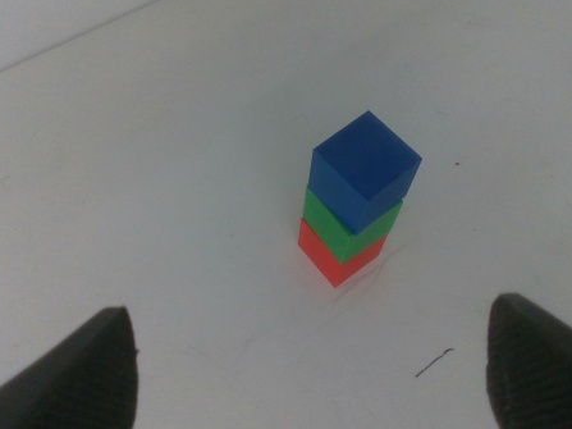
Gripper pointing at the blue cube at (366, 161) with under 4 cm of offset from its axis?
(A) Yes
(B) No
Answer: B
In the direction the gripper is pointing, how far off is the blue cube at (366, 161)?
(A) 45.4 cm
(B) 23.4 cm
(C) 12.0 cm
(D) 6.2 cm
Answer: B
